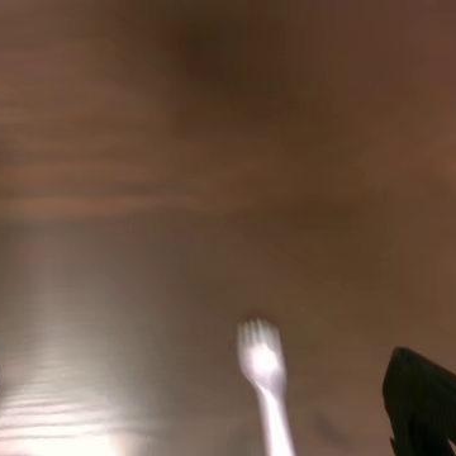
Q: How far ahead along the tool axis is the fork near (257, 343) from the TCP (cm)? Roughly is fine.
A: 19 cm
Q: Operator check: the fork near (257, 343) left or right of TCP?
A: right
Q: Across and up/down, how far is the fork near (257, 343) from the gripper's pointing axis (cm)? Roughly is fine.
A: 6 cm to the right, 15 cm down
